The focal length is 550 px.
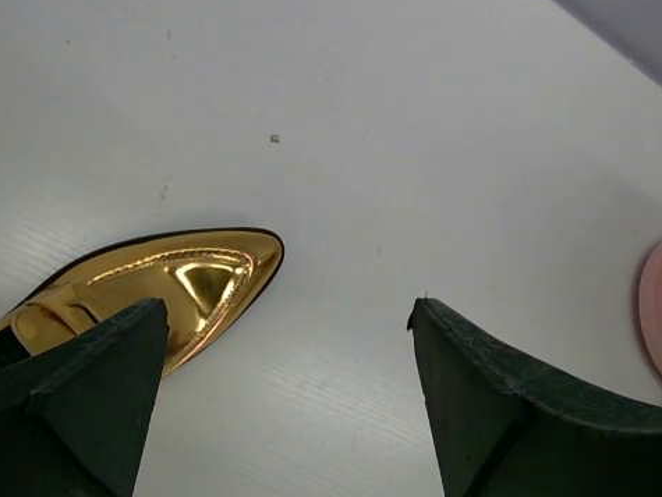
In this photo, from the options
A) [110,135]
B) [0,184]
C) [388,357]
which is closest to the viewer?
[0,184]

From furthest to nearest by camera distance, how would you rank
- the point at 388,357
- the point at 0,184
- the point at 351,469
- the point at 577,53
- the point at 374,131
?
1. the point at 577,53
2. the point at 374,131
3. the point at 388,357
4. the point at 351,469
5. the point at 0,184

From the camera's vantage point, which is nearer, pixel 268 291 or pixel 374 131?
pixel 268 291

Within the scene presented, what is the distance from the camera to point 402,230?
0.473 metres

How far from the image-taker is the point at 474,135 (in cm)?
52.0

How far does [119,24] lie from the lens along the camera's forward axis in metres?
0.409

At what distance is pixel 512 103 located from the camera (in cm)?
54.5

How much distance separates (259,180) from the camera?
0.431 metres

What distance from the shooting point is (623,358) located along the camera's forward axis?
1.786 ft

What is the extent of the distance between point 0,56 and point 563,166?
19.90 inches

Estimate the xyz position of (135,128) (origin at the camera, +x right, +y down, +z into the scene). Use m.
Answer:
(-0.146, -0.089, 0.401)

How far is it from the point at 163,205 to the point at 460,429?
0.334 meters

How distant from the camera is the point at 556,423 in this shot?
0.067 metres

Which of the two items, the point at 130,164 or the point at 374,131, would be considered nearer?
the point at 130,164

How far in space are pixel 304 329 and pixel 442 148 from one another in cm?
21.3

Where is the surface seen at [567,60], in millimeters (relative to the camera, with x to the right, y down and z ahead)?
(252, -200, 586)

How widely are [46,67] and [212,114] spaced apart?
0.122 m

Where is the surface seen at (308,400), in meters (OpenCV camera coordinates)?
(-0.017, 0.116, 0.417)

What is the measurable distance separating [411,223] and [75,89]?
287 millimetres

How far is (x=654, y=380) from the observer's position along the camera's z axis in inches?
21.82

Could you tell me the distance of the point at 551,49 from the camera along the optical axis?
1.901 feet

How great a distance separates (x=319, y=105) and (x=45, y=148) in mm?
217
